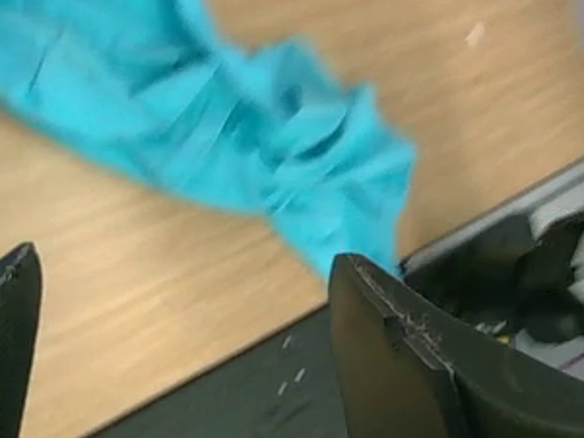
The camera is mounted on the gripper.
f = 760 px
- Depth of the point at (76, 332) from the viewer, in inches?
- Roughly 18.4 in.
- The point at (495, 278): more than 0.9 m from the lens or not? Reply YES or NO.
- NO.
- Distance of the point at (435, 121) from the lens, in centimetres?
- The camera is 66.6 cm from the point at (435, 121).
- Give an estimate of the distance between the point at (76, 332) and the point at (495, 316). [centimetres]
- Just about 33.4 cm.
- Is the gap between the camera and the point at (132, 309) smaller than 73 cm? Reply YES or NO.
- YES.
